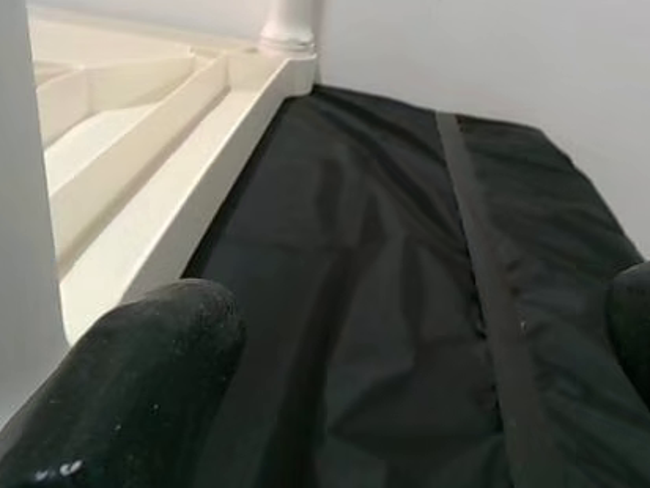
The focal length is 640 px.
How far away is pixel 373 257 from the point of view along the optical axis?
13.53 inches

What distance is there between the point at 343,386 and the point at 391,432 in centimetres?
3.0

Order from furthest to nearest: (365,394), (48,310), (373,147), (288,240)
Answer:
(373,147)
(288,240)
(365,394)
(48,310)

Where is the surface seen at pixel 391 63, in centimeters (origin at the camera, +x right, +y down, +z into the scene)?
(6.1, -16.6, 57.9)

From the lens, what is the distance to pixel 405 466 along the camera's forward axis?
204 mm

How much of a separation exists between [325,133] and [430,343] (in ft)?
0.948

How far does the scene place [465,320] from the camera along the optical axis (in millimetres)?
293

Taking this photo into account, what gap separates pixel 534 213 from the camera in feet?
1.471

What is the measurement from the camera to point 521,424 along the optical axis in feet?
0.745

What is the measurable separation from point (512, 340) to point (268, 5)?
39.6 centimetres

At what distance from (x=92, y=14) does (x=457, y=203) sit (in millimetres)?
370

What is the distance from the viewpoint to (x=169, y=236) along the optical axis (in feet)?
0.966

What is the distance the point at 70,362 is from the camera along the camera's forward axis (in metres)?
0.072

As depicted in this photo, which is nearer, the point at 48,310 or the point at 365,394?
the point at 48,310

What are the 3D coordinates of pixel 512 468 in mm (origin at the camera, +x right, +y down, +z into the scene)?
(62, 74, 208)

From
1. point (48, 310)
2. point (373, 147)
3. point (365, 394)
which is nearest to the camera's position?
point (48, 310)

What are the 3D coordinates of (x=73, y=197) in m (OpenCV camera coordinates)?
(-0.119, -0.022, 0.311)

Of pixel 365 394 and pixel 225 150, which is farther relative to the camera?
pixel 225 150

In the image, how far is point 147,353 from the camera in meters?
0.074

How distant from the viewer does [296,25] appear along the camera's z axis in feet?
1.843

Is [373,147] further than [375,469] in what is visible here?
Yes

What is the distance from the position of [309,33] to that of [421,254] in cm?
29.8

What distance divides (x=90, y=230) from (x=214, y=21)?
0.319 metres
